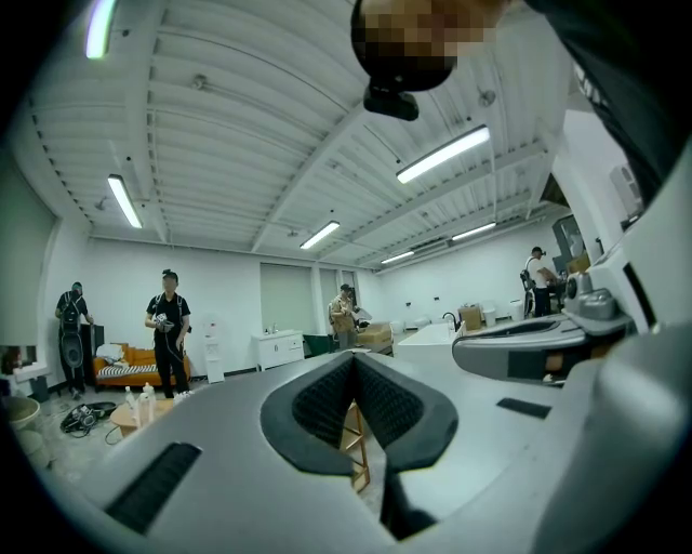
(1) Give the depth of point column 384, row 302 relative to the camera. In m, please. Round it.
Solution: 6.35 m.
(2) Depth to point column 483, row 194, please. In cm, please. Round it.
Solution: 255 cm.
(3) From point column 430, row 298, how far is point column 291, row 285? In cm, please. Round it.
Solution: 445 cm.
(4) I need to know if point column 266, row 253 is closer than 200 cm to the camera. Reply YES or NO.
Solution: NO.
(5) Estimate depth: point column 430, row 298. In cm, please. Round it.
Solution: 523 cm.
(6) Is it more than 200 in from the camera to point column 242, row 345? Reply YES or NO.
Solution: NO.
